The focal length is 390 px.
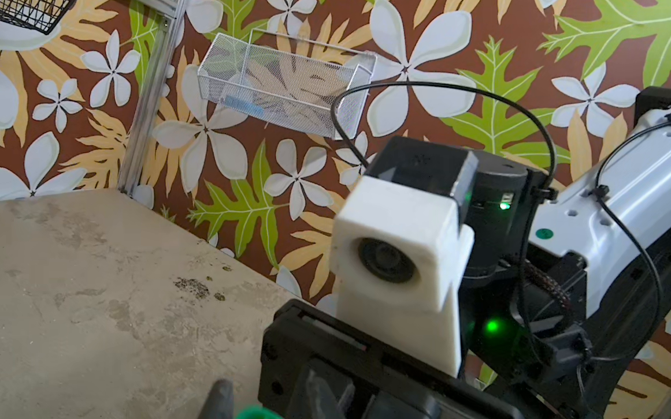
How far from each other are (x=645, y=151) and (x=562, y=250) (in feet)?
0.390

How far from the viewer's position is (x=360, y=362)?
6.47 inches

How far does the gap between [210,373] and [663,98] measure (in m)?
0.507

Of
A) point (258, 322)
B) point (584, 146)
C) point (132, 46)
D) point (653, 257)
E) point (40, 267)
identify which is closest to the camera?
point (653, 257)

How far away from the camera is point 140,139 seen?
816mm

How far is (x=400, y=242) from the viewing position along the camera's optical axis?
4.48 inches

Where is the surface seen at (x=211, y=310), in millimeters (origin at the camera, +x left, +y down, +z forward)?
(181, 135, 544)

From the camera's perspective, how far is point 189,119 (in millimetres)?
804

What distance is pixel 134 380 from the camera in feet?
1.244

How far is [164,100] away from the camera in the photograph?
0.815 m

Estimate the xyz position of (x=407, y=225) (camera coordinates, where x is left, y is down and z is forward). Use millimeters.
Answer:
(-19, 4, 115)

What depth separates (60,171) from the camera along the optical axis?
669mm

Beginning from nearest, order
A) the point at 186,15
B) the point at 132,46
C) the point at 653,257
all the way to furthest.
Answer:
the point at 653,257 < the point at 132,46 < the point at 186,15

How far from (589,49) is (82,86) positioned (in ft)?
2.706

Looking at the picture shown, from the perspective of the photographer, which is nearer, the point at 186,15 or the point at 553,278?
the point at 553,278

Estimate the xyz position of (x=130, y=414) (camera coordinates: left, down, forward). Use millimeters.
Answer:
(192, 179, 346)

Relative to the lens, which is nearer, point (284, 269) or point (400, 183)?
point (400, 183)

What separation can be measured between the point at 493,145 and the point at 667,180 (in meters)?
0.354

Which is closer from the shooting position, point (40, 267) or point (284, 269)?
point (40, 267)

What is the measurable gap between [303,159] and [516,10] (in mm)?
405

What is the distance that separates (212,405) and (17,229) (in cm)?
60.4

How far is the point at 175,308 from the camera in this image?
20.22 inches

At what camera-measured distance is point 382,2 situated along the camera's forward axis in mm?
672
